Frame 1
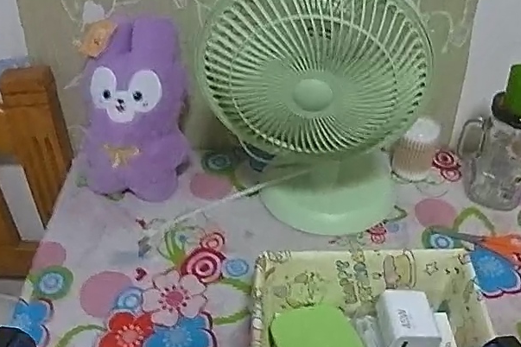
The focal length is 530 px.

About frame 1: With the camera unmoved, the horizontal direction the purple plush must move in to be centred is right.
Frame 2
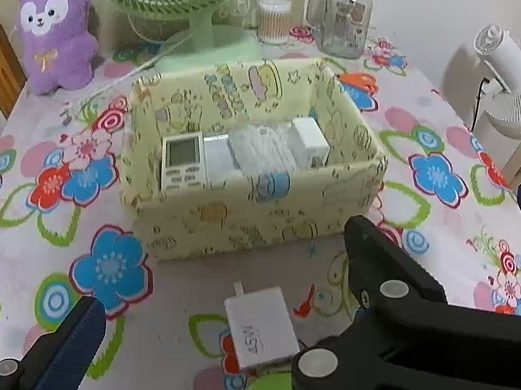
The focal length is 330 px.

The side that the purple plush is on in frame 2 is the left.
